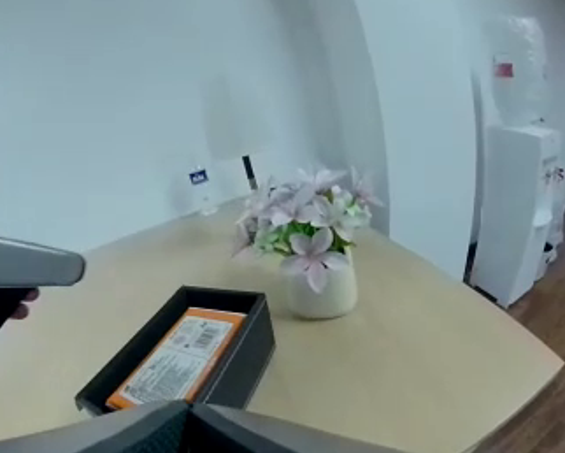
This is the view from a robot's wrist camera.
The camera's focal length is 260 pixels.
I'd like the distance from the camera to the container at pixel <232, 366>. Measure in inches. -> 8.8 in.
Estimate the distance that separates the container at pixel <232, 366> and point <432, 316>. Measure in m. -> 0.280 m.
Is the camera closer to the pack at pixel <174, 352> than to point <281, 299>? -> Yes.
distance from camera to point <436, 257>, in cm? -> 124.9 cm.
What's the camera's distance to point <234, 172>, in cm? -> 104.5 cm.
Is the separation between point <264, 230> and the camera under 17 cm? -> No.
